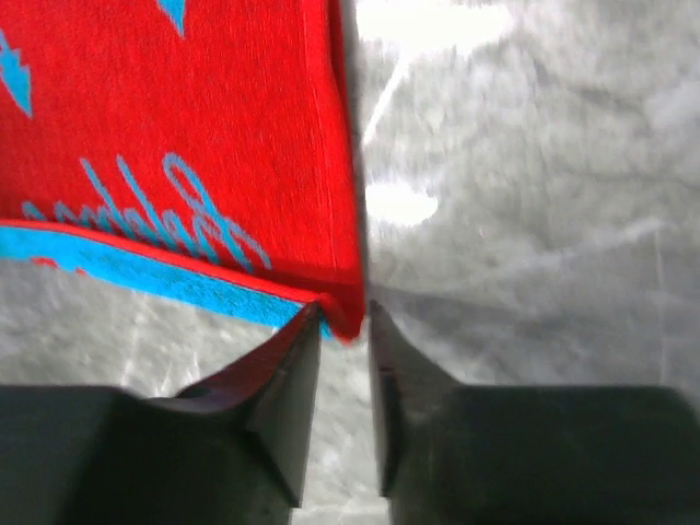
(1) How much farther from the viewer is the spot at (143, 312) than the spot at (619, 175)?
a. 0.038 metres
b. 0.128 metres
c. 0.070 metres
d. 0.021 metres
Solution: b
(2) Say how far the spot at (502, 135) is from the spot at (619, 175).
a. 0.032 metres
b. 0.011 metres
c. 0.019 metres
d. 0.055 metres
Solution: a
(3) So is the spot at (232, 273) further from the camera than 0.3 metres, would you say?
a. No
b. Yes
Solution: a
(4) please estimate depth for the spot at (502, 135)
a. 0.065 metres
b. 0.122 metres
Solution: b
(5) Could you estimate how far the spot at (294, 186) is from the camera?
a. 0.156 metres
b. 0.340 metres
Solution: a
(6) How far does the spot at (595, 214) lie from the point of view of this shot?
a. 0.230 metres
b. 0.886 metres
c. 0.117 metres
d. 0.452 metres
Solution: c
